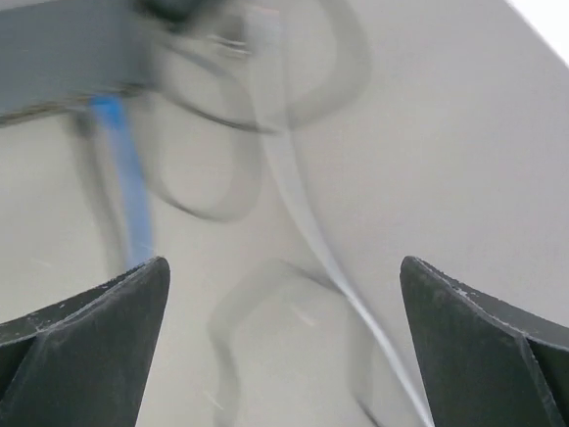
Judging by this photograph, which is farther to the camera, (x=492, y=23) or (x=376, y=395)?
(x=492, y=23)

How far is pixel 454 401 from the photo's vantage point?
0.100 m

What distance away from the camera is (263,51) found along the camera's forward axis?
0.404 meters

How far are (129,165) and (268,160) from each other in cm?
13.5

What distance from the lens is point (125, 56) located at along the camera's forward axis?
394 millimetres

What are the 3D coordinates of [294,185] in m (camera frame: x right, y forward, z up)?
(0.010, 0.379, 0.027)

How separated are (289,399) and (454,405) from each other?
0.273 metres

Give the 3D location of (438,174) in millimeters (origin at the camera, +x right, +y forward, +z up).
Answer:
(158, 390, 40)

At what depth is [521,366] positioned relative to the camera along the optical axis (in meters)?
0.071

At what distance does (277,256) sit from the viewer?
0.366m

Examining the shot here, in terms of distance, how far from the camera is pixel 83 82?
15.19 inches

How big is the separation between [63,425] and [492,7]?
53.2 cm

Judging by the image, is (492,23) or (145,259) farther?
(492,23)

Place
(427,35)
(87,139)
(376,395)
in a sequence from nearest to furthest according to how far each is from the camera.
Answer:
(376,395) → (87,139) → (427,35)

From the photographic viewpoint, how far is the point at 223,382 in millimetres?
343

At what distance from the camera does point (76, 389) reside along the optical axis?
8.5cm

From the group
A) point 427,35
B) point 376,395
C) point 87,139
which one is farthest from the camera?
point 427,35

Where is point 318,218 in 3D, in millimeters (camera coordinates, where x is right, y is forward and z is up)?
(34, 375, -5)

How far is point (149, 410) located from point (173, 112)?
279mm

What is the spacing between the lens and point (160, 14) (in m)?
0.387

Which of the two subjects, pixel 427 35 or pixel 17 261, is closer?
pixel 17 261

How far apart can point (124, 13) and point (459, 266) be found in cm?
42.9

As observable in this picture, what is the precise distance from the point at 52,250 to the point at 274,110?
25.0 centimetres
